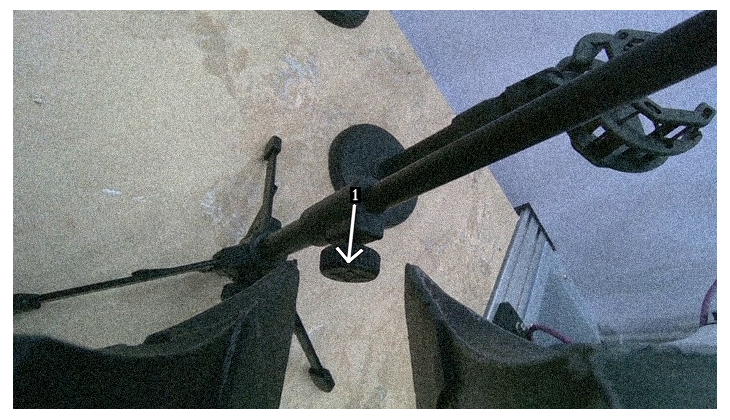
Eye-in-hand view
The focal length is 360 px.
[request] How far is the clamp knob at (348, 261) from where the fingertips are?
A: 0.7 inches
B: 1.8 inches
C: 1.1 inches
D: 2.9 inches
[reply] C
